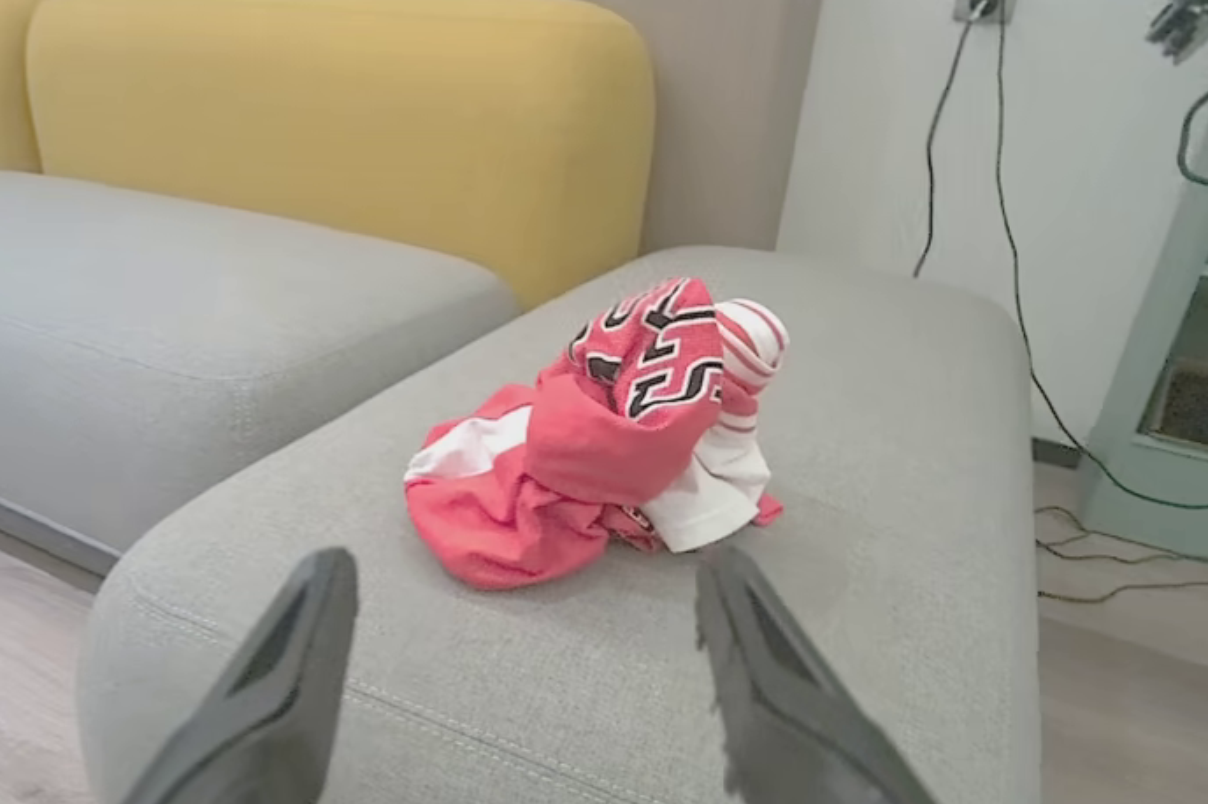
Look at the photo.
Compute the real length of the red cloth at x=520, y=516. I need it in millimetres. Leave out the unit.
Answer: 184
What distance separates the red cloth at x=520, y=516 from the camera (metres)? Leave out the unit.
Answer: 0.464
